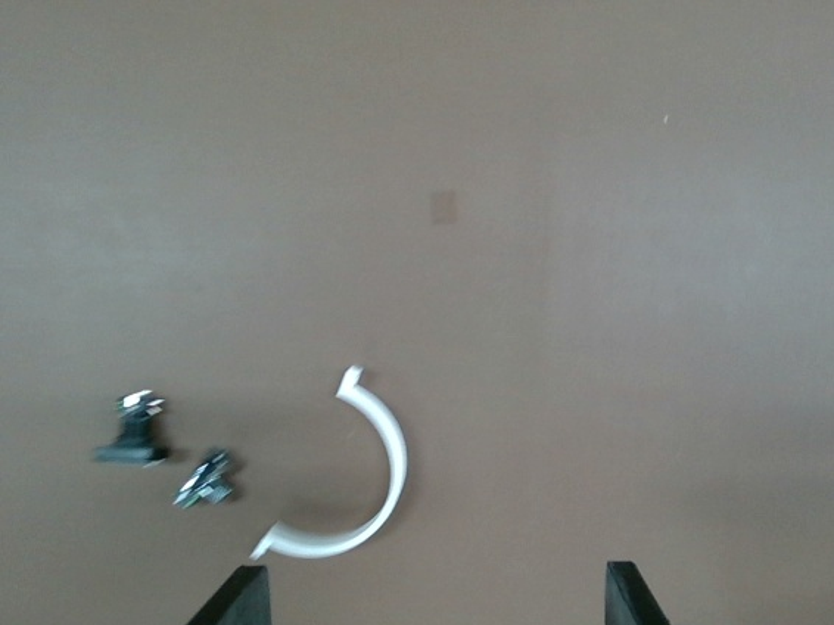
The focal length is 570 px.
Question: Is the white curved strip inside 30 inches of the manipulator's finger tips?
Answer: yes

